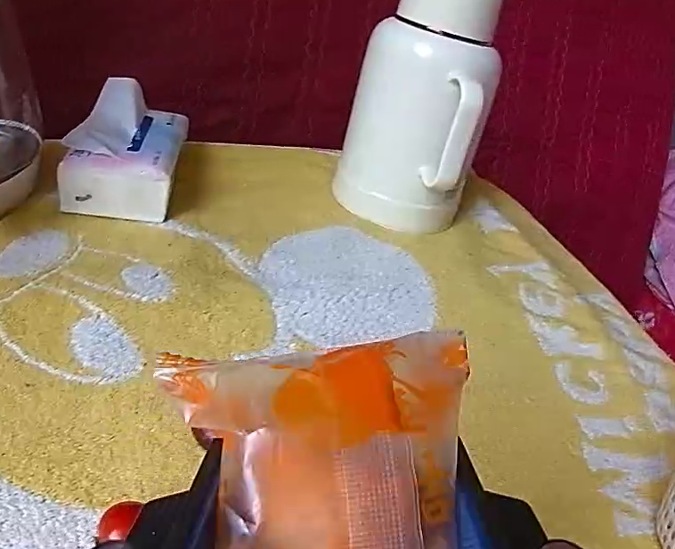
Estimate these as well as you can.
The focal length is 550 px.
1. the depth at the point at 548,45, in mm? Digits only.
1005
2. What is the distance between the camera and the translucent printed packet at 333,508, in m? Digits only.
0.093
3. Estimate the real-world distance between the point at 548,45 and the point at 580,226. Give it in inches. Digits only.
16.1
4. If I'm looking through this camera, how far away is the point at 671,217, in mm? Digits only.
1289
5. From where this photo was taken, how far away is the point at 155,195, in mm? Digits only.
415
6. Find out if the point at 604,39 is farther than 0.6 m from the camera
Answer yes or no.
yes
